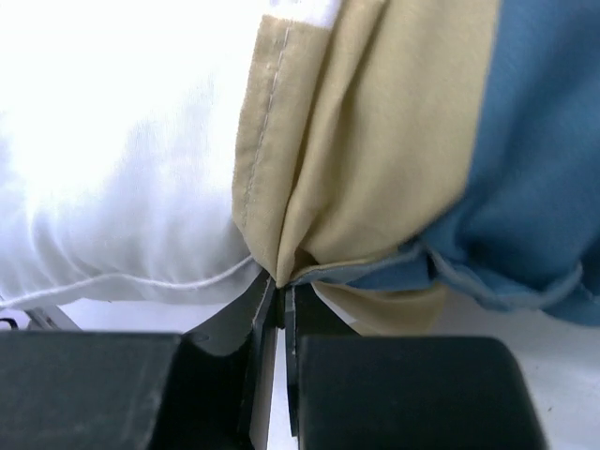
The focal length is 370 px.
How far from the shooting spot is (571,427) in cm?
2.9

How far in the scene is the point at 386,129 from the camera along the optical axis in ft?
0.394

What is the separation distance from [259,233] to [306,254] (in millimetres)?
20

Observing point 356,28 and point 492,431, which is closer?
point 492,431

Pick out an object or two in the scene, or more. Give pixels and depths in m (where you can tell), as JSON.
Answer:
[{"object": "pillow", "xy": [112, 169]}, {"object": "pillowcase", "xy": [375, 131], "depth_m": 0.121}]

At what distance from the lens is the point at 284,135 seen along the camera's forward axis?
0.123 m

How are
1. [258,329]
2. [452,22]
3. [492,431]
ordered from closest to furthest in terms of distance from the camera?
[492,431] < [258,329] < [452,22]

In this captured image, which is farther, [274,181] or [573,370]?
[573,370]

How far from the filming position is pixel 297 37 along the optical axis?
11.9cm

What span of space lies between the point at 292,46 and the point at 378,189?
0.055m

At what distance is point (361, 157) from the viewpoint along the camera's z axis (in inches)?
4.88

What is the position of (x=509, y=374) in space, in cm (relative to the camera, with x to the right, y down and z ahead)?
(1.8, 1.3, 3.2)

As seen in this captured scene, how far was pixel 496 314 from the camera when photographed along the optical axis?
0.720 feet

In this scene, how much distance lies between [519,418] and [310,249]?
4.08 inches

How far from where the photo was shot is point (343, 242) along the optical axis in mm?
130

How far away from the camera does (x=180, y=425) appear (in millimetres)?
43

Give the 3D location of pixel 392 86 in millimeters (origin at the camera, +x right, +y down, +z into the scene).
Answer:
(30, -46, 118)

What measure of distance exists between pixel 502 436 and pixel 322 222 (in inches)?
4.10
